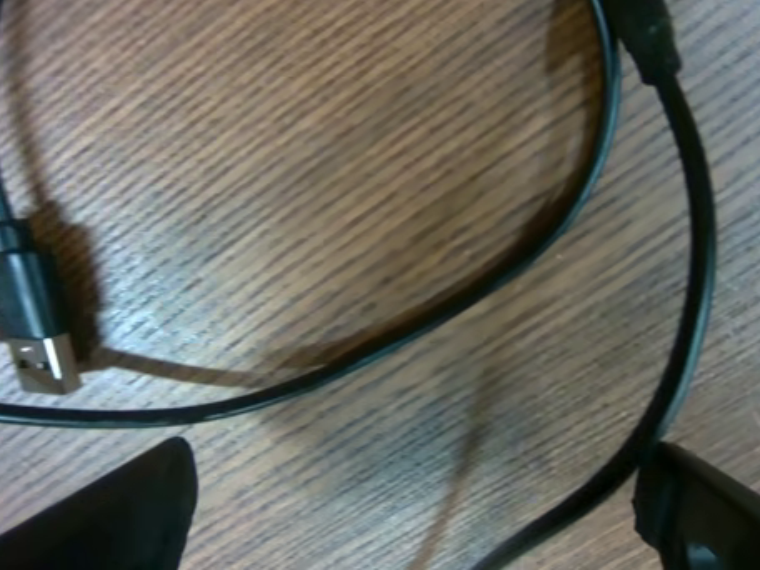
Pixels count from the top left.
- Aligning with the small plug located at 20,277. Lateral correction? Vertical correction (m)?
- left by 0.074 meters / up by 0.029 meters
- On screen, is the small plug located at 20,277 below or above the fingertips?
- above
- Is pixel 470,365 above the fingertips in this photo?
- yes
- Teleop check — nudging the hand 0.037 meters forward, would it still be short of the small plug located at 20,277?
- no
